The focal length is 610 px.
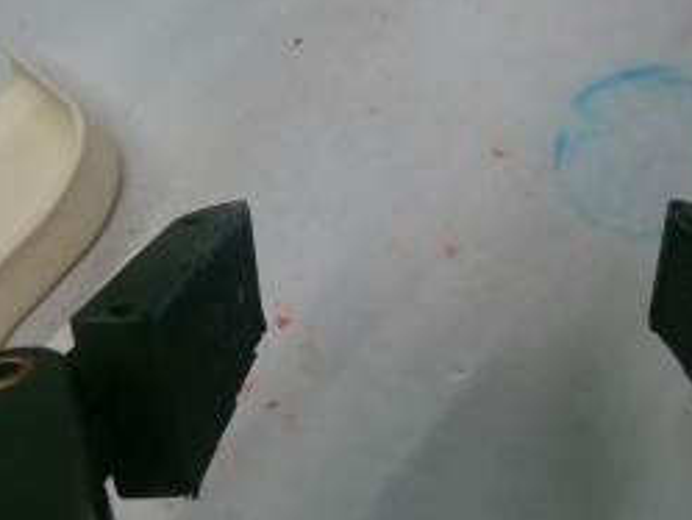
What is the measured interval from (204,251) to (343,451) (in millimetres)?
62

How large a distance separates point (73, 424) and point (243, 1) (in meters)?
0.188

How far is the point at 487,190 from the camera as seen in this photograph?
148 millimetres

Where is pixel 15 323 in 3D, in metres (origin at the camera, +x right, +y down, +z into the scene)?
(-0.095, 0.019, 0.188)

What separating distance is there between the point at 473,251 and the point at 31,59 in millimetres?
205

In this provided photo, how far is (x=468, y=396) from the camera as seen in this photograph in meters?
0.128

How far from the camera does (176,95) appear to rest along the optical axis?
212mm

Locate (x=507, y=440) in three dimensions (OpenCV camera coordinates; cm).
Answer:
(3.3, 3.7, 12.0)

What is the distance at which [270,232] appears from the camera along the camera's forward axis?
17.0cm

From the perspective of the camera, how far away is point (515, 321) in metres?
0.131

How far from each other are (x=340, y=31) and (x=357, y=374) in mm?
113

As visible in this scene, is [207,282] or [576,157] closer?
[207,282]

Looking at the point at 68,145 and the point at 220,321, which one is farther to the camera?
the point at 68,145

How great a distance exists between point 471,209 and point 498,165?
1.4 centimetres

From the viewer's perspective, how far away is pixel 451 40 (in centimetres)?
17.6

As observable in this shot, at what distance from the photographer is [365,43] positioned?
0.619ft

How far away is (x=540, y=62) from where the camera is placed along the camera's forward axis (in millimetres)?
160

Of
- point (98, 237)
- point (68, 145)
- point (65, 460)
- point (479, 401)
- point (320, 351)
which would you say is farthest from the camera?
point (68, 145)

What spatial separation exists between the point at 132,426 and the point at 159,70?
169 mm

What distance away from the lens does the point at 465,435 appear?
12.4cm

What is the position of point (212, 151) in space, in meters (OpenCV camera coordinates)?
(-0.040, -0.033, 0.193)

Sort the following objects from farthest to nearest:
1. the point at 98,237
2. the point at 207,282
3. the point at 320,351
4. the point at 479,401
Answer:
the point at 98,237
the point at 320,351
the point at 479,401
the point at 207,282
